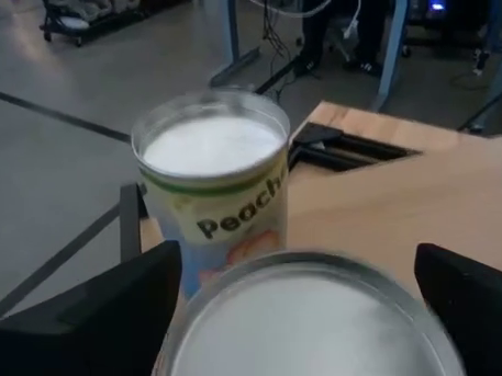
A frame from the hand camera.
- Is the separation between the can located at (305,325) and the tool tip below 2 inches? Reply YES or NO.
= YES
